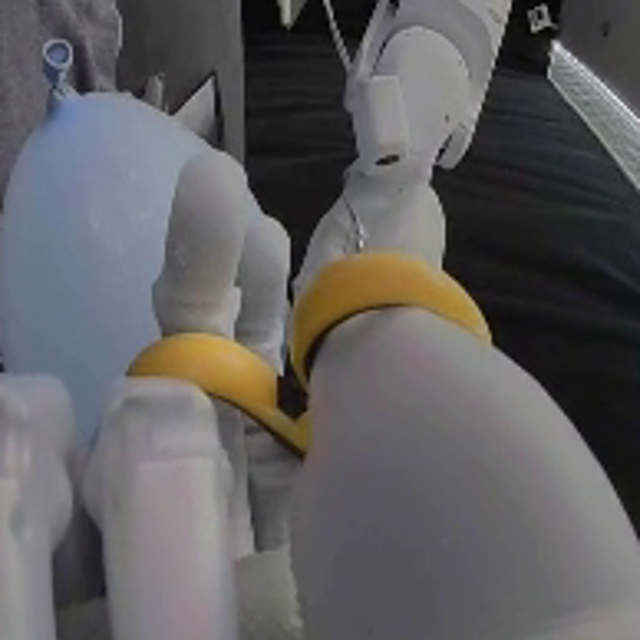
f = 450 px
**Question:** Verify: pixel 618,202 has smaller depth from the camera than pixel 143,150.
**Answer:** No.

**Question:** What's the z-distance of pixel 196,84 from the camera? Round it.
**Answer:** Around 21 inches.

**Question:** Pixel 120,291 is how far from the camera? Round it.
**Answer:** Around 7 inches.

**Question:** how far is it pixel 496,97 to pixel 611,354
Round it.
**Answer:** Around 63 inches.

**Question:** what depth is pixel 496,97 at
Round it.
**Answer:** Around 89 inches.

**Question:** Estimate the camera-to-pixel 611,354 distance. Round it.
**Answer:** Around 44 inches.

